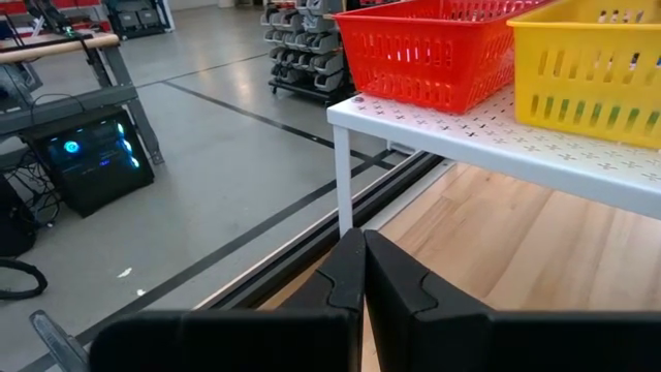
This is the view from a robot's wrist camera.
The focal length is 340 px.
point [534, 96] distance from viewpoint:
187 mm
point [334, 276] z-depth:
73 mm
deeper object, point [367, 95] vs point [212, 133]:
point [212, 133]
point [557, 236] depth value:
310 mm
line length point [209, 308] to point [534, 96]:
258 mm
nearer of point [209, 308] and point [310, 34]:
point [209, 308]
